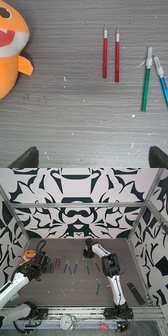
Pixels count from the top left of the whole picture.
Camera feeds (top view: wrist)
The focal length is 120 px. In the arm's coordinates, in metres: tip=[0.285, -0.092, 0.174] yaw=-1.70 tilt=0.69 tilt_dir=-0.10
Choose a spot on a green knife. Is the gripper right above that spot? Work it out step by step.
Green knife: at (146, 89)
Where the gripper would land: (93, 131)
Offset right in the image ≈ 0.119 m
Offset up in the image ≈ 0.084 m
Image right, in the arm's axes = (cos(yaw), sin(yaw)) = (cos(-1.70), sin(-1.70)) = (-0.129, -0.992)
Image up, in the arm's axes = (-sin(yaw), cos(yaw)) = (0.992, -0.129)
Move = offset right · image right + offset up · image up = 0.119 · (-0.129, -0.992) + 0.084 · (0.992, -0.129) = (0.068, -0.129) m
Goal = tip + move = (0.285, -0.092) + (0.068, -0.129) = (0.353, -0.221) m
Length of the move = √(0.068² + (-0.129)²) = 0.146 m
Lined up (within 0.02 m)? 0.146 ≥ 0.02, so no
